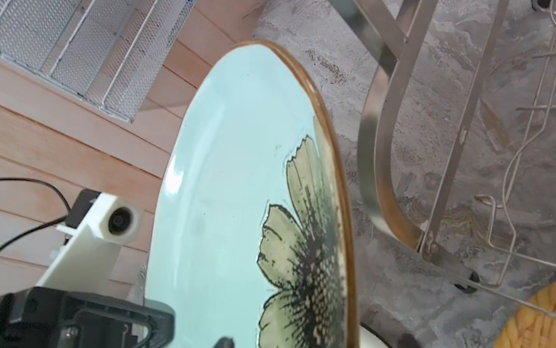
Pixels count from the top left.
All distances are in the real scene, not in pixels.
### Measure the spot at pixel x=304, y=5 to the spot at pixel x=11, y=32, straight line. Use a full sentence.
In the real scene, the spot at pixel x=304, y=5 and the spot at pixel x=11, y=32 are separated by 40.3 centimetres, point to point.

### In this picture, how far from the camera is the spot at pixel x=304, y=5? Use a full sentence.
The spot at pixel x=304, y=5 is at a depth of 56.5 centimetres.

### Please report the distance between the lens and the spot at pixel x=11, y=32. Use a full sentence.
Seen from the camera, the spot at pixel x=11, y=32 lies at a depth of 43.4 centimetres.

